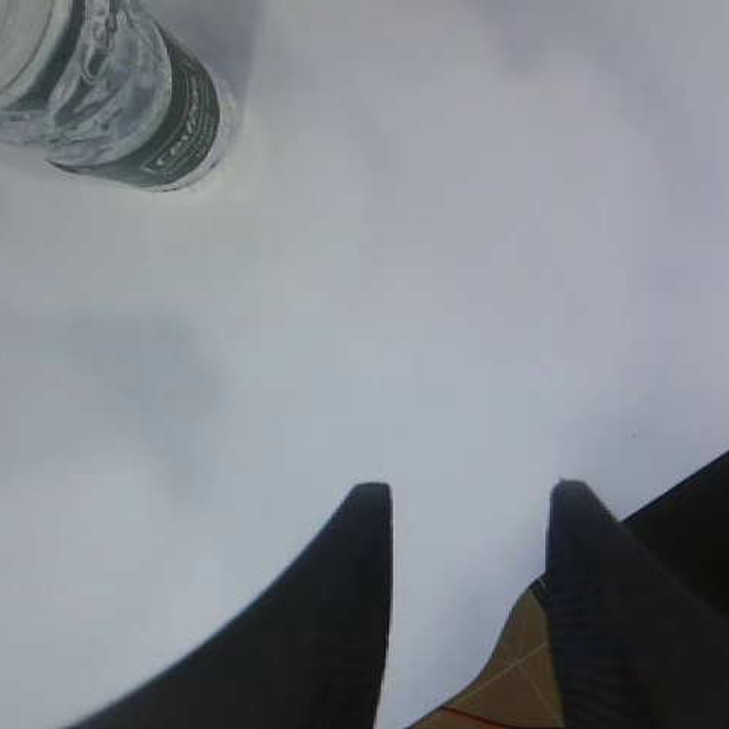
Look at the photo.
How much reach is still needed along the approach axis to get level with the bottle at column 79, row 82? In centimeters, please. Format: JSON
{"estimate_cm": 12.2}
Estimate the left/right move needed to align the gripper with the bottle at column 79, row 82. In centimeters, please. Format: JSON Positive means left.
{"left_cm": 10.9}
